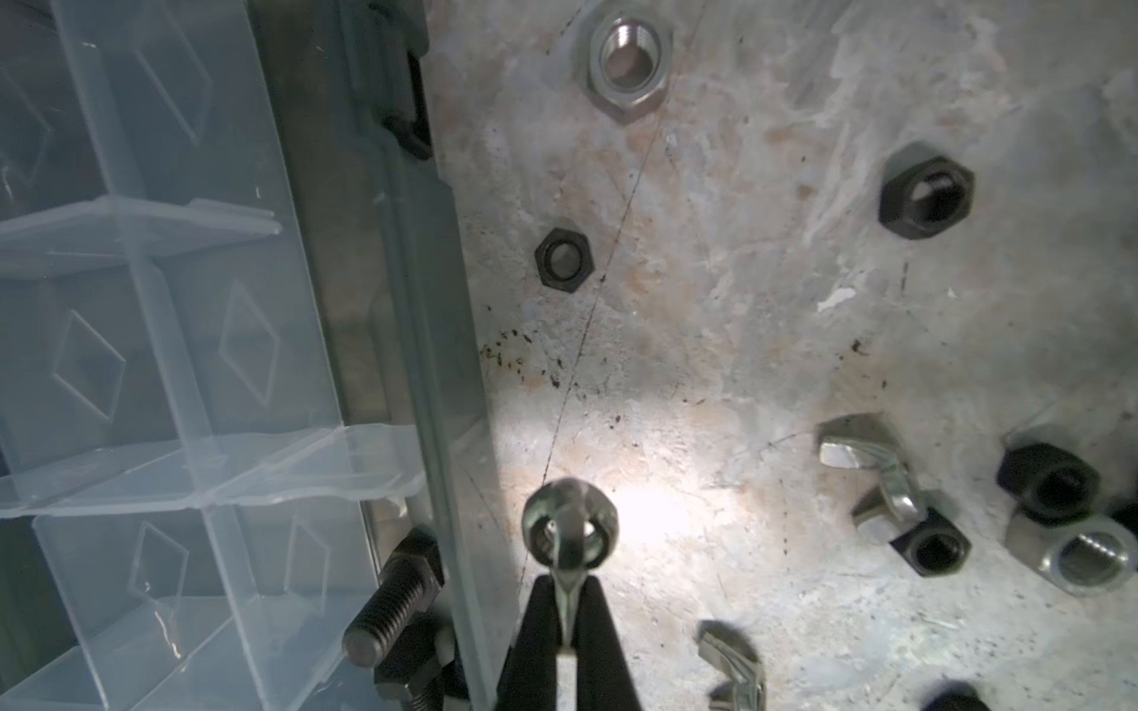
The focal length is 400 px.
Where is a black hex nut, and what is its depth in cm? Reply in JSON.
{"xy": [926, 198], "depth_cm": 11.3}
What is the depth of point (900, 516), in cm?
12.1
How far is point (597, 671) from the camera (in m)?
0.064
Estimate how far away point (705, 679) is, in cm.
16.0
